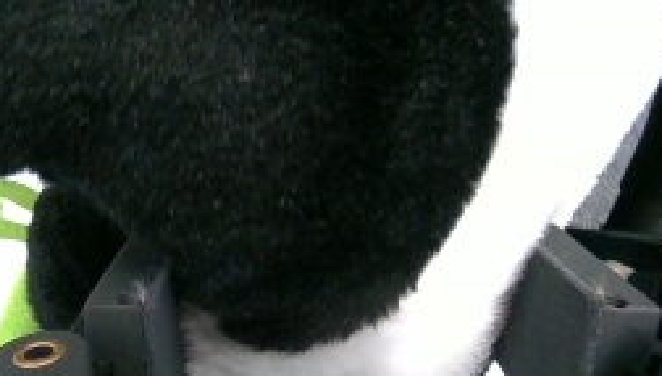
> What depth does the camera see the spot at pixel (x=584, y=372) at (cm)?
7.5 cm or so.
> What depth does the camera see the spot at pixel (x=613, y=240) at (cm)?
51.4 cm or so.
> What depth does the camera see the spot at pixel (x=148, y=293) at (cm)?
7.3 cm or so.
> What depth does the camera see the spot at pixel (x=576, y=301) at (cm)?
7.7 cm or so.
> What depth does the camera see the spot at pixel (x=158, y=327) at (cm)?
7.6 cm or so.
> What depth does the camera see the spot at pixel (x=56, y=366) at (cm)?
6.2 cm or so.
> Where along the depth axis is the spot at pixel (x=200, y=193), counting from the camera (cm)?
It's about 8.2 cm away.
